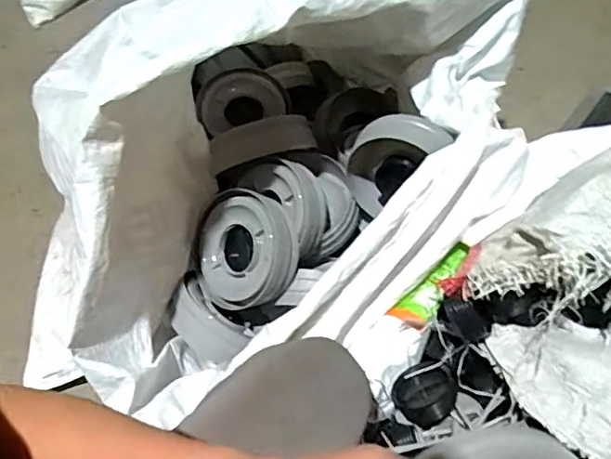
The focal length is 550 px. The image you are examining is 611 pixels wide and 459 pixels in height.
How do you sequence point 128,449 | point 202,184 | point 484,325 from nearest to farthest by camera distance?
1. point 128,449
2. point 484,325
3. point 202,184

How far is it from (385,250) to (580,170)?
8.68 inches

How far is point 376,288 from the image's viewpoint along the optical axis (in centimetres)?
65.0

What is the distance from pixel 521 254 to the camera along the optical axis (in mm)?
550

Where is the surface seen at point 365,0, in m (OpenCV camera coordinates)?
(0.069, -0.264, 0.634)

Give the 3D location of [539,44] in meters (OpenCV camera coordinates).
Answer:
(0.607, -0.480, 1.425)

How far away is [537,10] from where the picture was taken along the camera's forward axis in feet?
4.93

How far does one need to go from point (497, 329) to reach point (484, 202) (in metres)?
0.16

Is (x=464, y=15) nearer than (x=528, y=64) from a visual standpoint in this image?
Yes

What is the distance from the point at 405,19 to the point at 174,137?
349mm

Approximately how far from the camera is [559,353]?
538mm

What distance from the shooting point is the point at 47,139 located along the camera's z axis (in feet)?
2.95

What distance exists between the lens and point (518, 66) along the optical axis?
51.74 inches

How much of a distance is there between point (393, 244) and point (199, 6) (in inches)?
13.15

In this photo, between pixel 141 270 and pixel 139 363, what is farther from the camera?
pixel 141 270

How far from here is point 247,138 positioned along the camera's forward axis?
0.78 meters

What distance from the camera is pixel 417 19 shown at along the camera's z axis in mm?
716

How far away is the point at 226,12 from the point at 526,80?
0.95 m

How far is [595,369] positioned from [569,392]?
1.26 inches

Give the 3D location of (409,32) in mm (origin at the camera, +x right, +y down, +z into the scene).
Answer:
(144, -272, 758)

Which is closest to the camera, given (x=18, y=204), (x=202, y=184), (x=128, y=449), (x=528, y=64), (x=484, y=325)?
(x=128, y=449)

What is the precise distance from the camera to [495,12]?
0.83 m

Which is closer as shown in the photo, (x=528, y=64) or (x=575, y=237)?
(x=575, y=237)
